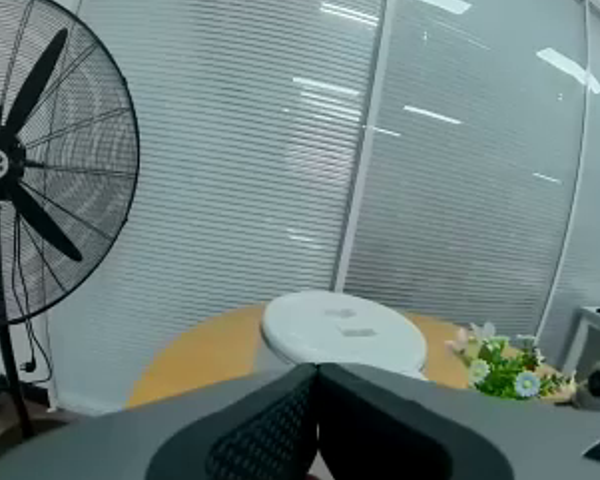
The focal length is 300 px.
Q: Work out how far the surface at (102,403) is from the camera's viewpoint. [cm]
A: 102.3 cm.
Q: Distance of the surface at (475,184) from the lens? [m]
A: 1.018 m.
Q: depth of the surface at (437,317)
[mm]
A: 1100 mm.
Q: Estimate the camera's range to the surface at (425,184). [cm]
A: 99.5 cm.
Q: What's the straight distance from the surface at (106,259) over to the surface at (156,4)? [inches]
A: 34.2 in.
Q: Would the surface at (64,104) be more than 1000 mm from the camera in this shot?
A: Nope.
